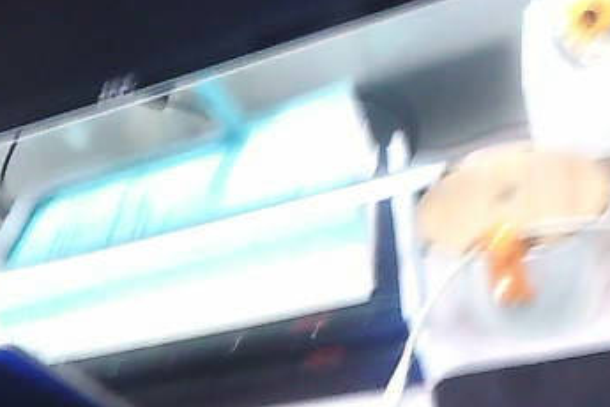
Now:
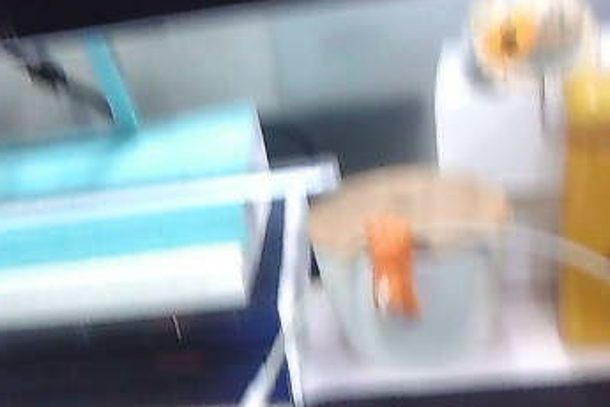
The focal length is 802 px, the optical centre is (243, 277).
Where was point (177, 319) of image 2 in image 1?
[313, 317]
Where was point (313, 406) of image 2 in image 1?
[444, 377]
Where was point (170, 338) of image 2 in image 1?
[309, 336]
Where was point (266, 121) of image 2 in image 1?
[360, 91]
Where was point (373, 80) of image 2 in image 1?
[460, 36]
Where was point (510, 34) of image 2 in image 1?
[588, 6]
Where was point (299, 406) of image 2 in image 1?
[432, 379]
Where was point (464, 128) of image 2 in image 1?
[558, 103]
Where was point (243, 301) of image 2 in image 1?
[367, 294]
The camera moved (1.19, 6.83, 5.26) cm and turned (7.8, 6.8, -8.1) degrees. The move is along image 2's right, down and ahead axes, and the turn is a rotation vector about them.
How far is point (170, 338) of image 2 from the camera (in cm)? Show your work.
Same point in image 1: (309, 336)
Lens distortion: small
With the camera's turn undone = (309, 336) rotated by (-7.8, -6.8, 8.1) degrees = (197, 449)
Disparity in y = 449 - 338 = 111 px
Pixels from centre = 449 - 277 = 172 px
Depth = (focal length * move down - pixels from centre * move ahead) / disparity = (802 * 6.83 - 172 * 5.26) / 111 = (5477.66 - 904.72) / 111 = 4572.94 / 111 = 41.2 cm
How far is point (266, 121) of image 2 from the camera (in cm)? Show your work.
Same point in image 1: (360, 91)
Lens distortion: small
With the camera's turn undone = (360, 91) rotated by (-7.8, -6.8, 8.1) degrees = (279, 215)
Disparity in y = 215 - 121 = 94 px
Pixels from centre = 215 - 277 = -62 px
Depth = (focal length * move down - pixels from centre * move ahead) / disparity = (802 * 6.83 - (-62) * 5.26) / 94 = (5477.66 - (-326.12)) / 94 = 5803.78 / 94 = 61.7 cm
